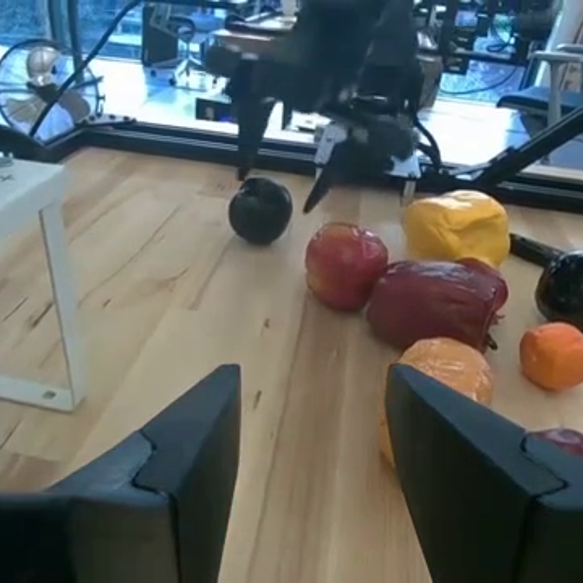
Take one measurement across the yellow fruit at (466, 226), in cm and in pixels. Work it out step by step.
True size ≈ 8.4 cm
Opposite edges: (402, 221), (507, 230)
Size in pixels = sqrt((507 - 402)^2 + (230 - 221)^2) = 105 px
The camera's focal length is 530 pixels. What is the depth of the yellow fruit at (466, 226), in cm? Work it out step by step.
Distance from the camera = focal length * true size / size in pixels = 530 * 8.4 / 105 = 42.4 cm
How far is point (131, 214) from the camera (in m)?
0.51
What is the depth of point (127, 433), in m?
0.28
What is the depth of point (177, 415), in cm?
7.9
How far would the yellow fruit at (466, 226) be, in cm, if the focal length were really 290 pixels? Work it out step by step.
Distance from the camera = focal length * true size / size in pixels = 290 * 8.4 / 105 = 23.2 cm
